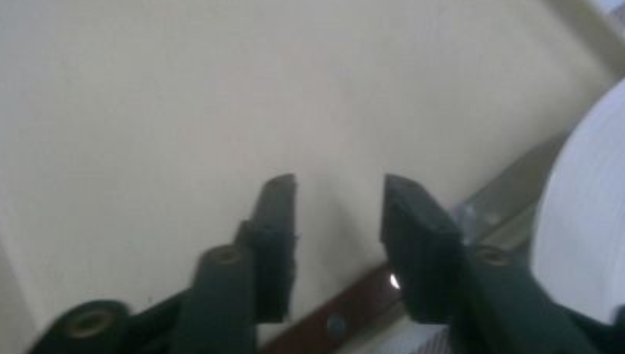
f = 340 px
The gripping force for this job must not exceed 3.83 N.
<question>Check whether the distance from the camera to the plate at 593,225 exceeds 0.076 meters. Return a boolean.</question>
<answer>true</answer>
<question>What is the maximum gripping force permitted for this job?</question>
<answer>The maximum permitted gripping force is 3.83 N.</answer>
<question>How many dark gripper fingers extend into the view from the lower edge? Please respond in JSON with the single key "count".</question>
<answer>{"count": 2}</answer>
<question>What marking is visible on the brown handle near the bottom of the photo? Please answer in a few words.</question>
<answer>A round, rivet-like dot</answer>
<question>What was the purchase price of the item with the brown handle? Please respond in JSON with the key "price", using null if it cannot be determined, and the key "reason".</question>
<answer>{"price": null, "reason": "The purchase price cannot be determined from the photo."}</answer>
